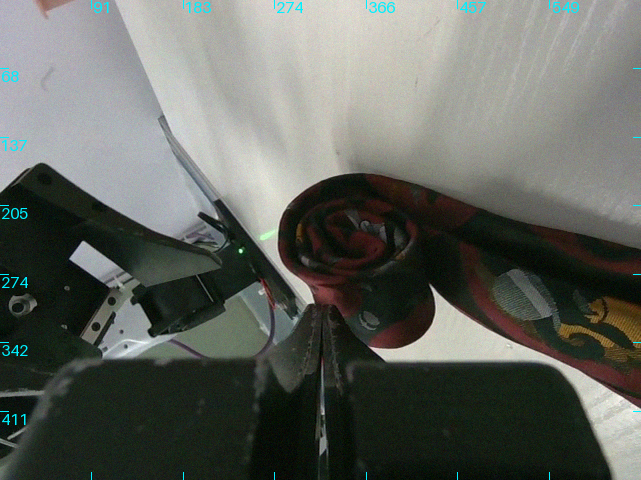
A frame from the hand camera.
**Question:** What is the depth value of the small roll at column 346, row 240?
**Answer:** 157 millimetres.

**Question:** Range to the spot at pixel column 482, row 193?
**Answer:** 136 millimetres.

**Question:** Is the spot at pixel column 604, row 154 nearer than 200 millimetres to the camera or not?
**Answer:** Yes.

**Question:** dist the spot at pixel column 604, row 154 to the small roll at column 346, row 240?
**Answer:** 89 millimetres.

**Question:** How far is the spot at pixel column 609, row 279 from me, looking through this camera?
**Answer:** 100 millimetres.

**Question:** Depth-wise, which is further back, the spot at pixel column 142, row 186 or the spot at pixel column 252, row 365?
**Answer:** The spot at pixel column 142, row 186.

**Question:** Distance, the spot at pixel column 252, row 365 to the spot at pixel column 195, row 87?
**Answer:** 378 millimetres.

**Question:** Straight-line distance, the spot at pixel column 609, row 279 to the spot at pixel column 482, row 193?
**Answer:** 50 millimetres.

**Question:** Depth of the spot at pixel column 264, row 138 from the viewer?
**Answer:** 284 millimetres.

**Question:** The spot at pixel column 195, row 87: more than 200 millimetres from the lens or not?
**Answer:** Yes.

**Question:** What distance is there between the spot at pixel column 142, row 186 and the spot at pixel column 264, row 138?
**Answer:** 514 millimetres.

